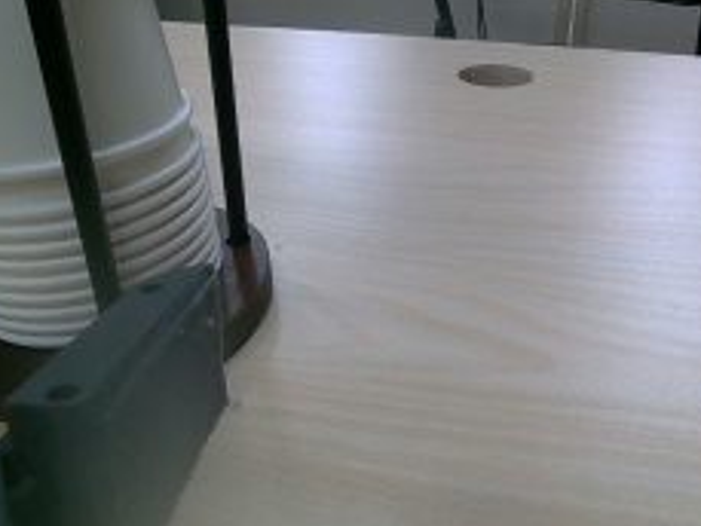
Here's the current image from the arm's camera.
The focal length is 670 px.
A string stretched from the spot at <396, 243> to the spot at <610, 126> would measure 0.164 meters.
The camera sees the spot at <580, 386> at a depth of 0.184 meters.
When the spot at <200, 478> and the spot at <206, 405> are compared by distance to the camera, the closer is the spot at <206, 405>.
